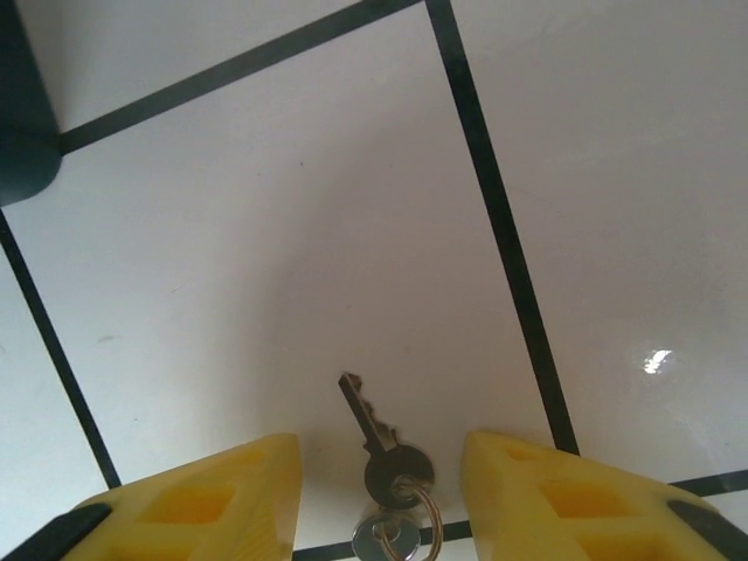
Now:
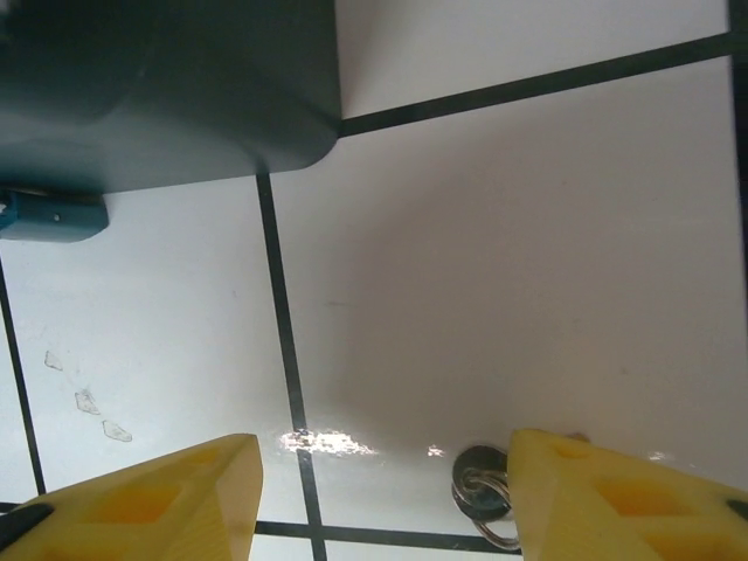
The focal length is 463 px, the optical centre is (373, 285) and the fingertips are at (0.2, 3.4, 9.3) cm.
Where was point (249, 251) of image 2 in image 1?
[5, 303]
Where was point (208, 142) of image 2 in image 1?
out of view
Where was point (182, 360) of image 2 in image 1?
out of view
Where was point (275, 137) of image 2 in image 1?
out of view
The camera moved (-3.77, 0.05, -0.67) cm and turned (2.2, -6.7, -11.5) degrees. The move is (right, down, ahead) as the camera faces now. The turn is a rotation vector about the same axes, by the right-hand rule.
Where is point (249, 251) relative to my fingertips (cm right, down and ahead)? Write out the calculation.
Match in image 1: (5, 303)
Lens distortion: small
Without the rotation = (5, 303) rotated by (-2.2, 6.7, 11.5) degrees = (88, 256)
Shift in x = 88 - 249 = -161 px
Pixels from centre = 88 - 373 = -285 px
Depth = (focal length · move right - pixels from centre · move ahead) / shift = (463 · (-3.77) - (-285) · (-0.67)) / (-161) = (-1745.51 - 190.95) / (-161) = -1936.46 / (-161) = 12.0 cm
Right of the camera = (x - centre x) · depth / focal length = (249 - 373) · 12.0 / 463 = -3.2 cm
Down from the camera = (y - centre y) · depth / focal length = (251 - 285) · 12.0 / 463 = -0.9 cm
Offset = (right, down, depth) - fingertips = (-3.2, -0.9, 12.0) - (0.2, 3.4, 9.3) = (-3.4, -4.3, 2.7) cm
Is that point where the fingertips would close? no
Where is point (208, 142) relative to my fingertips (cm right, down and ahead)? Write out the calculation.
Match in image 1: out of view, so can't triangulate
Depth by eye ≈ 7.6 cm
Right of the camera = (x - centre x) · depth / focal length = (208 - 373) · 7.6 / 463 = -2.7 cm
Down from the camera = (y - centre y) · depth / focal length = (142 - 285) · 7.6 / 463 = -2.3 cm
Offset = (right, down, depth) - fingertips = (-2.7, -2.3, 7.6) - (0.2, 3.4, 9.3) = (-2.9, -5.7, -1.7) cm
Is that point where the fingertips would close? no
